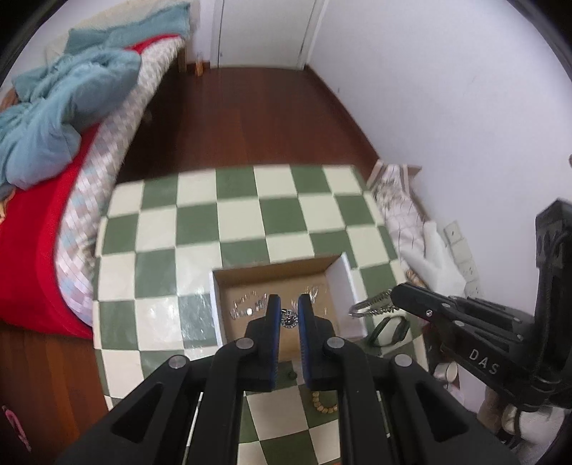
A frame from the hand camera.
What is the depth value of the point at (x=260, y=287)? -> roughly 33.1 cm
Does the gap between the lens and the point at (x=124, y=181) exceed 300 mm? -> yes
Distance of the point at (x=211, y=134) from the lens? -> roughly 109.7 cm
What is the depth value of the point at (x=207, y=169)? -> roughly 98.0 cm
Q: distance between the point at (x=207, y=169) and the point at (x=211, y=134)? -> roughly 29.1 cm
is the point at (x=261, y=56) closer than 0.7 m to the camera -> no
